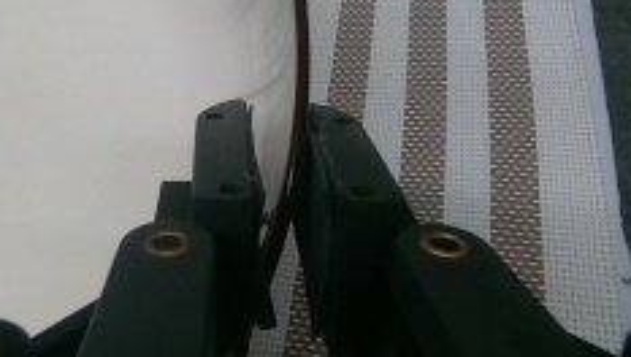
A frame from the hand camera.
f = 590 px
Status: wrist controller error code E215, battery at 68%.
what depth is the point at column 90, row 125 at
about 14.4 centimetres
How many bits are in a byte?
Eight bits
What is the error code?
E215
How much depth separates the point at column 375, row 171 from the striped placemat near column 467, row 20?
about 10.4 centimetres
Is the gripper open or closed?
The gripper is mostly closed, with its fingers close together around a dark edge.
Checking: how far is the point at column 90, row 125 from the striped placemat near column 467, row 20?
about 11.7 centimetres
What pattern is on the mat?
The mat has white and brown stripes in a woven texture.
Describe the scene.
A black gripper with two fingers is at the thin, dark, curved edge of a smooth white object that fills the left side. On the right is a woven mat with white and brown stripes, with a dark surface beyond it.
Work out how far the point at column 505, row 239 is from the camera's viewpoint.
about 14.7 centimetres
